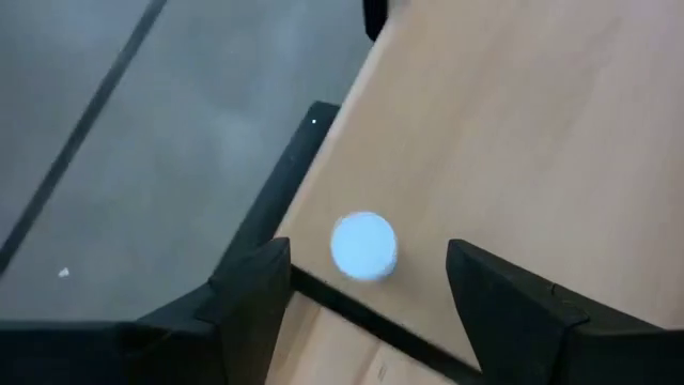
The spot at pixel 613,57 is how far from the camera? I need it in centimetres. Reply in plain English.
The spot at pixel 613,57 has a depth from the camera of 19.1 cm.
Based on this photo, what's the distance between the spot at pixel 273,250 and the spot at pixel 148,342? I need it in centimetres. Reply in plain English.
The spot at pixel 273,250 and the spot at pixel 148,342 sit about 5.6 cm from each other.
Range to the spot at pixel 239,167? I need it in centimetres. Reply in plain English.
From the viewpoint of this photo, the spot at pixel 239,167 is 116.5 cm away.
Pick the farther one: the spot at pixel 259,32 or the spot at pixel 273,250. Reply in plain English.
From the camera's viewpoint, the farther of the spot at pixel 259,32 and the spot at pixel 273,250 is the spot at pixel 259,32.
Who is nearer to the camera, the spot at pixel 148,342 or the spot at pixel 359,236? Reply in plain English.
For the spot at pixel 148,342 versus the spot at pixel 359,236, closer to the camera is the spot at pixel 148,342.
